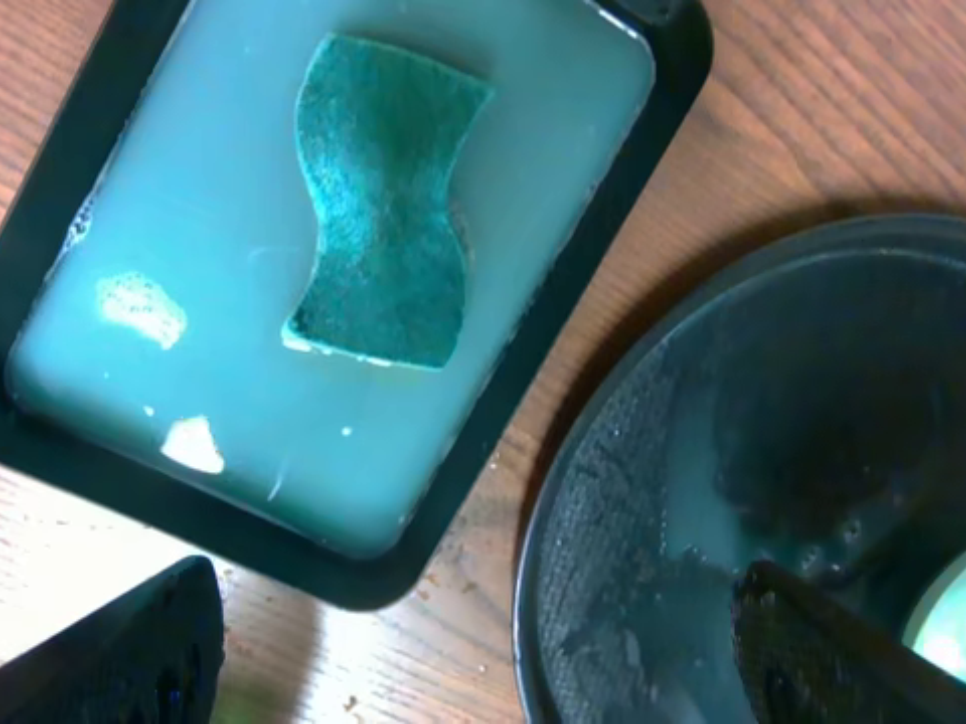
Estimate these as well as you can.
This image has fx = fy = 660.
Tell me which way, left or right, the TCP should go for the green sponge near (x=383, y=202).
The answer is left.
